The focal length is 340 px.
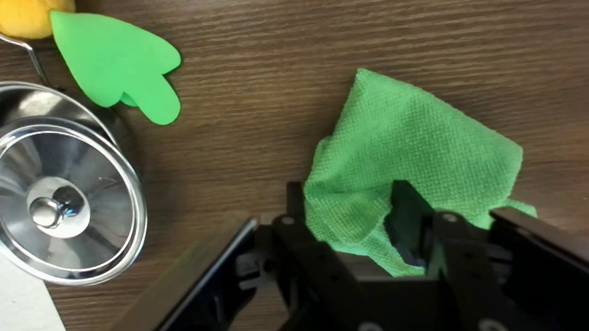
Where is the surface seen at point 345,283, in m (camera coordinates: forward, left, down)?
(0.084, -0.012, 0.029)

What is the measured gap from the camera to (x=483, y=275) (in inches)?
3.30

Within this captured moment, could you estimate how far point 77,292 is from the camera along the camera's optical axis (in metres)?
0.255

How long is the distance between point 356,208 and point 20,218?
0.191m

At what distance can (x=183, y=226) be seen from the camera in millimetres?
232

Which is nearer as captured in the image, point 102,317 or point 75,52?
point 75,52

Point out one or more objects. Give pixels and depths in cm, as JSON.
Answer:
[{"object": "shiny lid", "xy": [88, 183], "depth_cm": 18.8}, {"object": "green towel", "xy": [433, 147], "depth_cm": 18.0}]

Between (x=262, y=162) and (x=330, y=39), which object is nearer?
(x=330, y=39)

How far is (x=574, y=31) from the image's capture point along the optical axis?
181mm

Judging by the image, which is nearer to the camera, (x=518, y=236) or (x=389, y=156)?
(x=518, y=236)

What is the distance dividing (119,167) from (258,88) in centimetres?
8.9

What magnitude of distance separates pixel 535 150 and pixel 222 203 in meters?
0.197

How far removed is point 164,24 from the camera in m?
0.187

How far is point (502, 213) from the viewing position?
12.2 centimetres

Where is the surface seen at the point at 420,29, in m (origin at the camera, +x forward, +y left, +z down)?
(0.183, -0.068, -0.075)

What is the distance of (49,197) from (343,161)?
165 mm

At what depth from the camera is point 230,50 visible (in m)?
0.191

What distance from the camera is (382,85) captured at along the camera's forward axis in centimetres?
18.0
